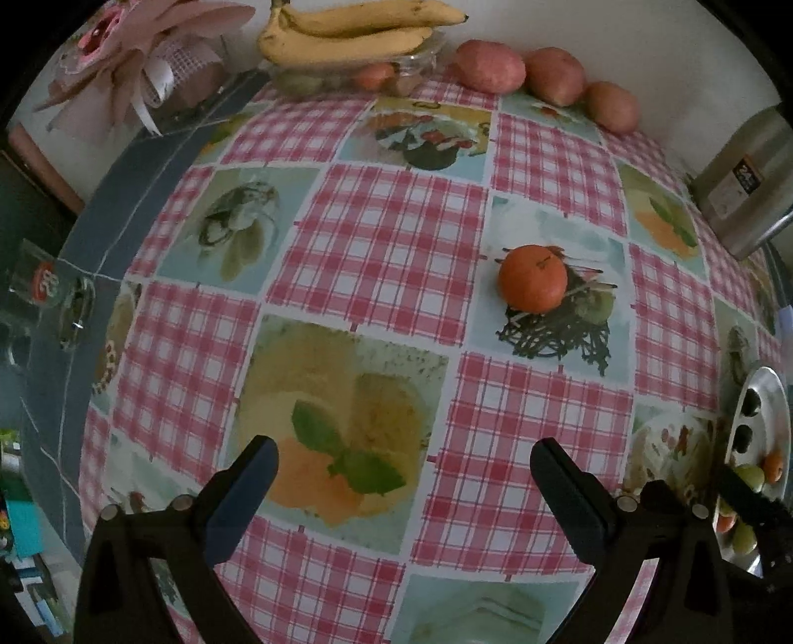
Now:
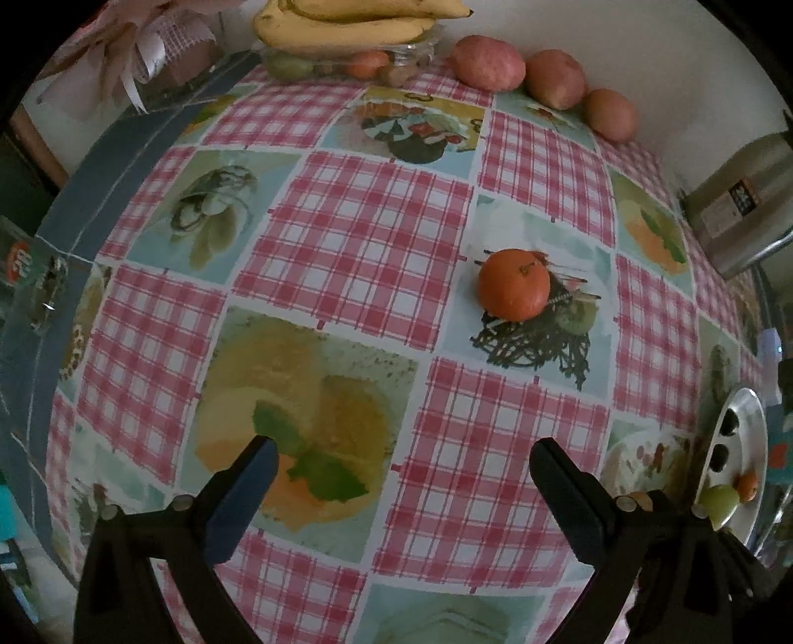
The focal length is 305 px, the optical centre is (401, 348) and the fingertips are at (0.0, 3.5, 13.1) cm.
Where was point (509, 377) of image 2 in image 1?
[534, 367]
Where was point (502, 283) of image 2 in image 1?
[522, 278]
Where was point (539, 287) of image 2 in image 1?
[557, 280]
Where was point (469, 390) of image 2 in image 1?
[497, 381]
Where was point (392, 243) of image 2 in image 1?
[416, 247]
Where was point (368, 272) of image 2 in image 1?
[395, 275]
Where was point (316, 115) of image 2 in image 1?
[330, 129]
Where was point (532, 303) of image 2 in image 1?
[551, 296]
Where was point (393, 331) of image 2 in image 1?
[422, 329]
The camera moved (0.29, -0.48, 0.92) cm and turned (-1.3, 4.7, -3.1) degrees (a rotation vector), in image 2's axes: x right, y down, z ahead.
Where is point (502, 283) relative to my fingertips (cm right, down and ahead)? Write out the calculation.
Match in image 1: (522, 278)
Lens distortion: small
Corrected for the turn = (522, 278) rotated by (1.3, -4.7, 3.1) degrees = (498, 279)
Parallax in x = 498 − 502 = -4 px, too small to triangulate
Estimated depth ≈ 14.3 cm
Right of the camera ≈ 5.0 cm
Down from the camera ≈ -3.2 cm
Offset = (right, down, depth) − fingertips = (5.0, -3.2, 14.3) − (0.0, 3.5, 13.1) = (5.0, -6.7, 1.2) cm
Would closing now pinch that exact spot? no
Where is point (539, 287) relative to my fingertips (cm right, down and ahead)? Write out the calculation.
Match in image 1: (557, 280)
Lens distortion: too large to triangulate
Estimated depth ≈ 14.3 cm
Right of the camera ≈ 7.1 cm
Down from the camera ≈ -3.1 cm
Offset = (right, down, depth) − fingertips = (7.1, -3.1, 14.3) − (0.0, 3.5, 13.1) = (7.1, -6.6, 1.2) cm
Would closing now pinch that exact spot? no
